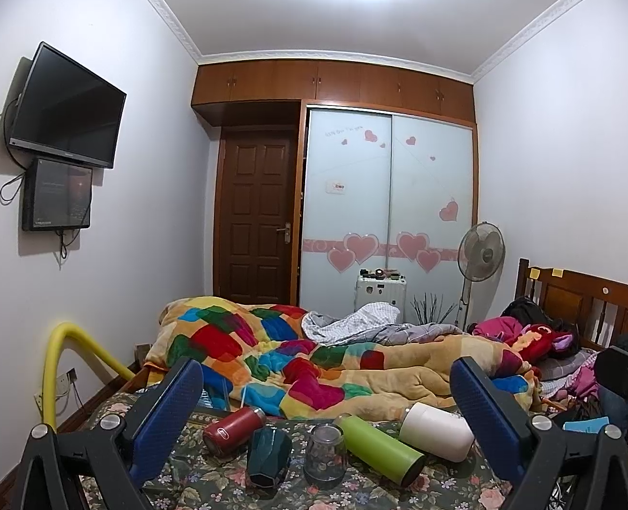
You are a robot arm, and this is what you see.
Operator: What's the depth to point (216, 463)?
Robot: 0.40 metres
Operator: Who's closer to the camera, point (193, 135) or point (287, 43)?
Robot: point (287, 43)
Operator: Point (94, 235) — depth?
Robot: 1.25 metres
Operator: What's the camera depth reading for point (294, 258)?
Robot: 2.35 metres
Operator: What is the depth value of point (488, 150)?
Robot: 2.05 metres
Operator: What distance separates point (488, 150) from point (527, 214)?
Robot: 0.78 metres
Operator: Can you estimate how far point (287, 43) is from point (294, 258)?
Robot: 1.85 metres
